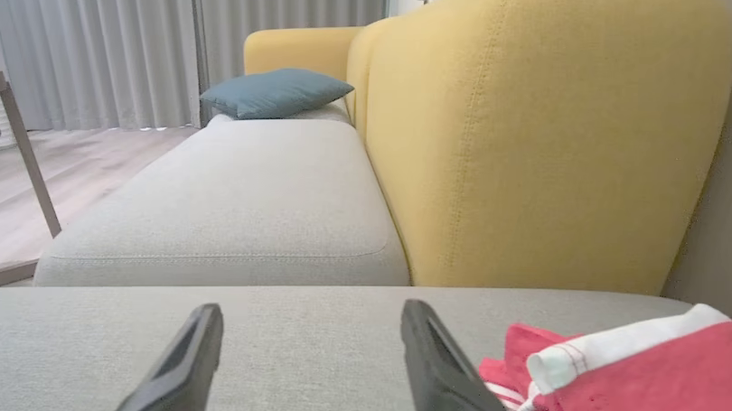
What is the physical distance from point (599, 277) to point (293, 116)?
1.382 m

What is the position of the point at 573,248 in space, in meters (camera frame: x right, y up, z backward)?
(0.245, -0.054, -0.563)

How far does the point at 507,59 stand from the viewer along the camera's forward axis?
1.669 ft

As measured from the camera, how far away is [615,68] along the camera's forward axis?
50.4 cm

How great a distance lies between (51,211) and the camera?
3.899 feet

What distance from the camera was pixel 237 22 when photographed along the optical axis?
3523 mm

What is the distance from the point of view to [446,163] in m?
0.565

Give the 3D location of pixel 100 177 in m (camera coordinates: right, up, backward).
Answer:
(-1.372, 0.158, -2.200)

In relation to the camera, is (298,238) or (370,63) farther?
(370,63)

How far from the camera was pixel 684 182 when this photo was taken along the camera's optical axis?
1.815 feet

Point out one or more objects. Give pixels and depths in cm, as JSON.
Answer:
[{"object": "yellow backrest", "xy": [539, 128], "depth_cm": 51.6}]

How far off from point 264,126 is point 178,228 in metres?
0.829

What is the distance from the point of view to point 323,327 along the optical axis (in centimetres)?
36.2

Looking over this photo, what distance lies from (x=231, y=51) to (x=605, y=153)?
137.79 inches

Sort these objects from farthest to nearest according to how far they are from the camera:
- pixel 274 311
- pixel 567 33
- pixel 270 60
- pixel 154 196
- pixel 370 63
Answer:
pixel 270 60 → pixel 370 63 → pixel 154 196 → pixel 567 33 → pixel 274 311

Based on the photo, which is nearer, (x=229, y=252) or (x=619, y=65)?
(x=619, y=65)

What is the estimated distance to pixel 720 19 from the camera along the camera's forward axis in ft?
1.695

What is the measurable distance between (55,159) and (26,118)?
134.8 centimetres
